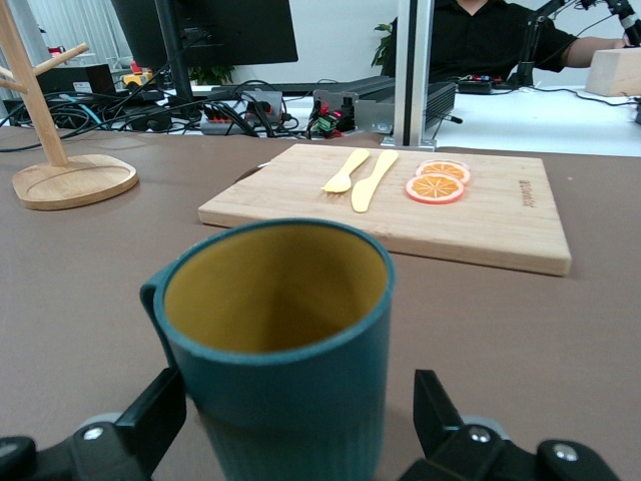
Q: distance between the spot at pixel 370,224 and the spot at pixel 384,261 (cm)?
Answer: 20.4
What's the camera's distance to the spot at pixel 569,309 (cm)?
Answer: 25.2
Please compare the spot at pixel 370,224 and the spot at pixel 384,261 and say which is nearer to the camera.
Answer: spot at pixel 384,261
